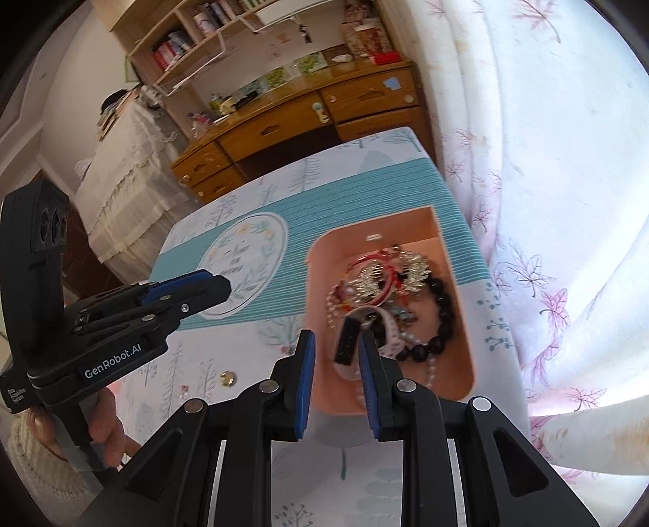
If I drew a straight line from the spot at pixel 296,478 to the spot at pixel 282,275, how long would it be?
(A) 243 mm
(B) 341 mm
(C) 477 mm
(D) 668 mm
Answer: (A)
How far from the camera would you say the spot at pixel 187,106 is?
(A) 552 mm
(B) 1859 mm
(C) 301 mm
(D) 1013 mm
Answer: (D)
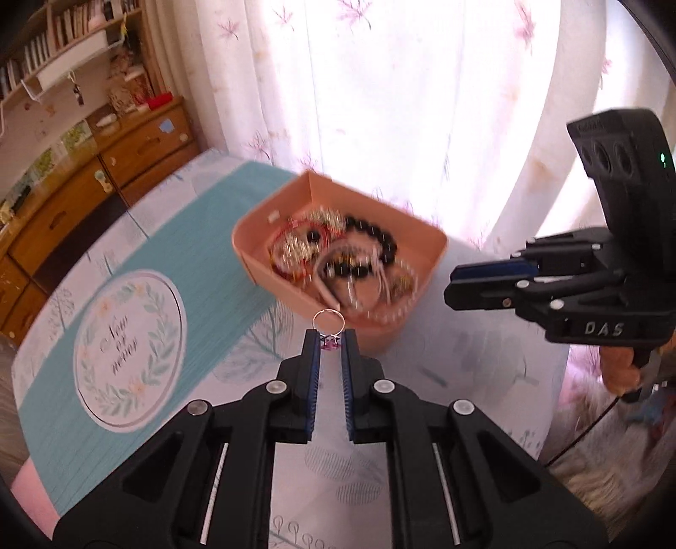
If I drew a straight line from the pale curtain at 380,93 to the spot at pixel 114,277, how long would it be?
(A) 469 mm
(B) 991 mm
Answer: (A)
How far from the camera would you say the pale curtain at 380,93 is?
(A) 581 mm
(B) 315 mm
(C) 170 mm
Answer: (B)
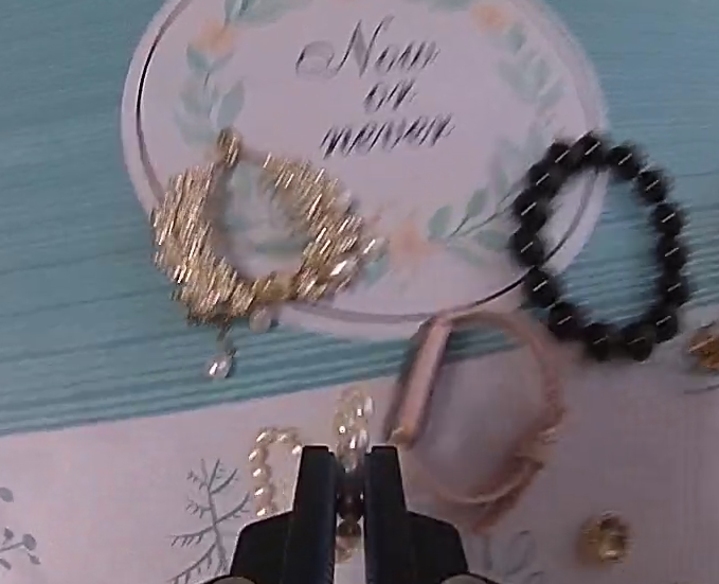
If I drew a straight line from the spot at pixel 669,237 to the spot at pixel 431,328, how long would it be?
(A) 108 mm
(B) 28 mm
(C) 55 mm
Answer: (A)
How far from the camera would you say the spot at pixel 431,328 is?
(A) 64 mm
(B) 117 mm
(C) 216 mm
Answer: (C)
